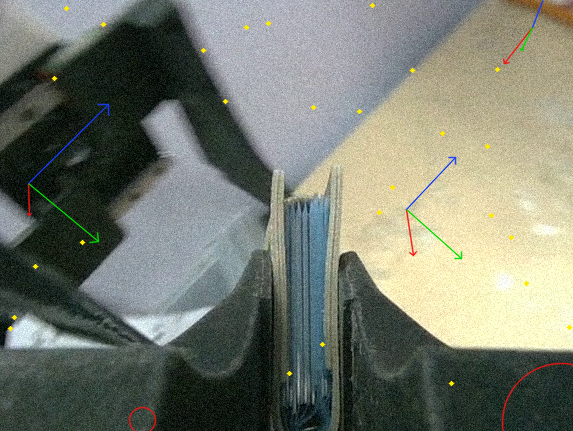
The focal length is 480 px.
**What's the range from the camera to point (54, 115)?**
20.6 cm

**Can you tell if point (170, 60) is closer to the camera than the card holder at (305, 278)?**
no

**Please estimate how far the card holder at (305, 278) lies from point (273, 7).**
56.0 cm

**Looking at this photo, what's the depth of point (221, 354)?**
7.5 cm

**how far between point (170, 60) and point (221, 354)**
16.8 cm

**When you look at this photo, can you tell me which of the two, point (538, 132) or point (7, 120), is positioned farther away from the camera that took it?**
point (538, 132)

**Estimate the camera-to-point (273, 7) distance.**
61.0 cm

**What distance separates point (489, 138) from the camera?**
57.8 cm

